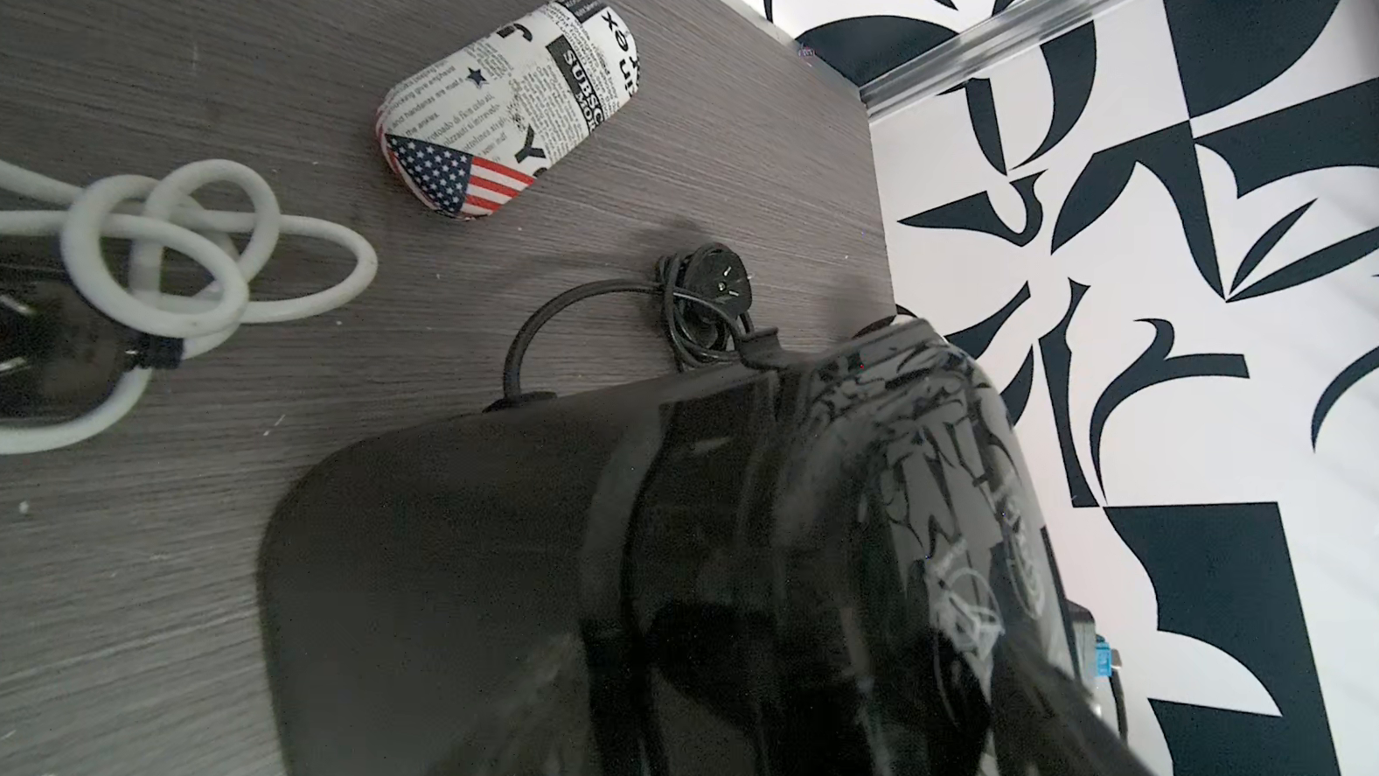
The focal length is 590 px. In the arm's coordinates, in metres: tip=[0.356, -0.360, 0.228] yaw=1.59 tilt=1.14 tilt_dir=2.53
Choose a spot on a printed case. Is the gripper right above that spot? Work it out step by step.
Printed case: at (509, 108)
Going straight down, the gripper lands at: (773, 673)
Error right in the picture ≈ 0.017 m (measured parallel to the ground, though from here the point appears left of the landing spot)
Error up in the picture ≈ 0.208 m
Picture right, in the arm's axes = (cos(yaw), sin(yaw)) = (cos(1.59), sin(1.59)) = (-0.019, 1.000)
Picture up, in the arm's axes = (-sin(yaw), cos(yaw)) = (-1.000, -0.019)
Move = error right × picture right + error up × picture up = 0.017 × (-0.019, 1.000) + 0.208 × (-1.000, -0.019) = (-0.208, 0.013) m
Target = tip + move = (0.356, -0.360) + (-0.208, 0.013) = (0.148, -0.347) m
Length of the move = √((-0.208)² + 0.013²) = 0.208 m
Lined up (within 0.02 m)? 0.208 ≥ 0.02, so no
